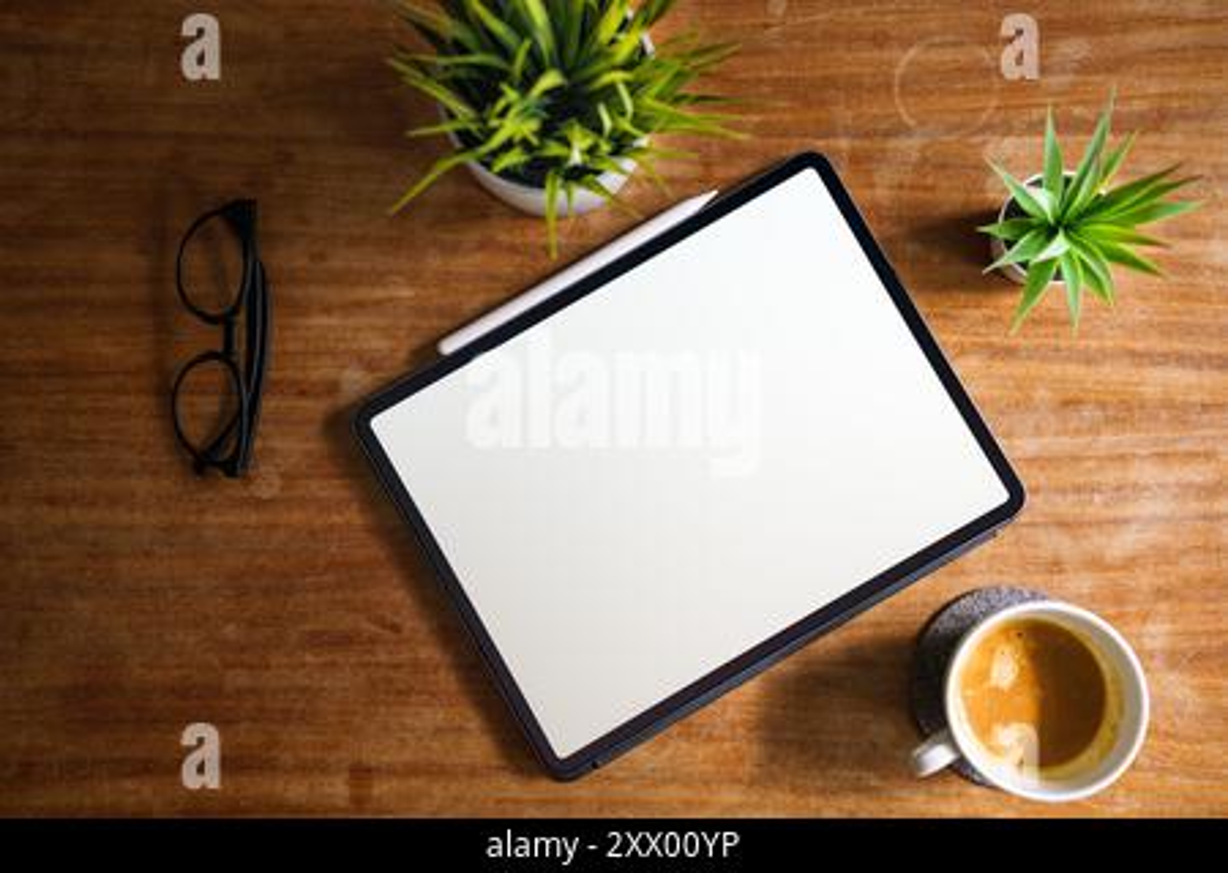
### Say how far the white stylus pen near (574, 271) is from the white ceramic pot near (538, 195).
2.0 inches

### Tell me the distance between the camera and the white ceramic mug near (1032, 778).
32.7 inches

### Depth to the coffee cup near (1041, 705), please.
33.1 inches

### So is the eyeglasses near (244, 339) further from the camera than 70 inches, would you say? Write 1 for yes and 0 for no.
0

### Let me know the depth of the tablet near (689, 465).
34.2 inches

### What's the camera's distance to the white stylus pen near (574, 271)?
34.3 inches

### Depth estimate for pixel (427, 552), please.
34.0 inches

